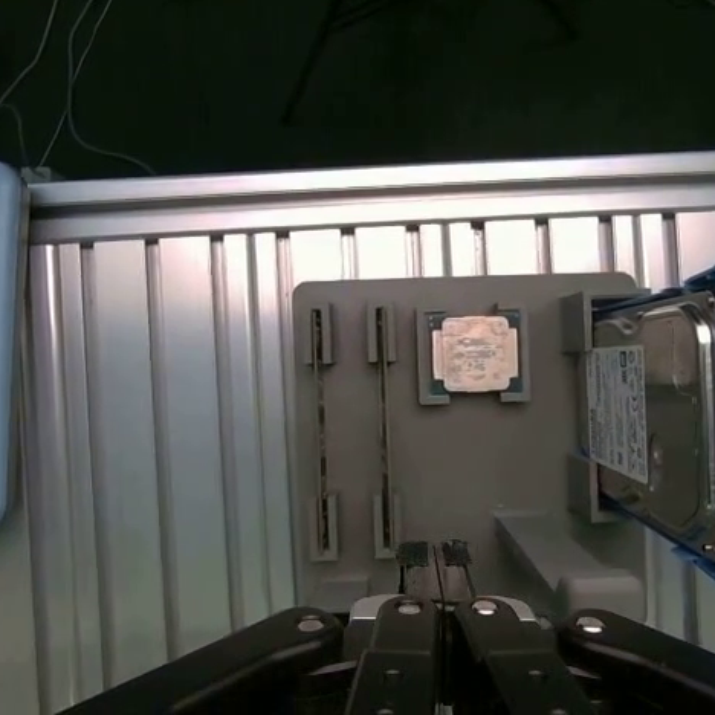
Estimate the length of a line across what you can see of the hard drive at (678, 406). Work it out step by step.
Real span ≈ 10.1 cm
Edges: (674, 294), (684, 546)
Span in the image = sqrt((684 - 674)^2 + (546 - 294)^2) = 252 px
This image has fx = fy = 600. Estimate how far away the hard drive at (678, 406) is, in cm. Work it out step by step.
Depth = focal length * real span / span in the image = 600 * 10.1 / 252 = 24.0 cm
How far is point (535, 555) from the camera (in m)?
0.284
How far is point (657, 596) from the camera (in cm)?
36.8
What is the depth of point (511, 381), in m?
0.349
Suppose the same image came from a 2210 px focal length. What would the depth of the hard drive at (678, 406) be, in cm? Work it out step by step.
Depth = focal length * real span / span in the image = 2210 * 10.1 / 252 = 88.6 cm
